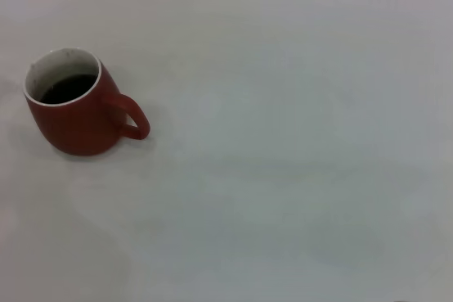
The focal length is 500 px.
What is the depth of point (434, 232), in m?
0.52
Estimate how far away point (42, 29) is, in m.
0.67
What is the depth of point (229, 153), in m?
0.57
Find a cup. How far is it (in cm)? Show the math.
Pixel: (78, 123)
Opposite edges: (45, 138), (113, 80)
Apparent size = √((113 - 45)² + (138 - 80)²) = 89 px
Real size ≈ 9.9 cm
Distance = focal length × real size / apparent size = 500 × 9.9 / 89 = 55.6 cm
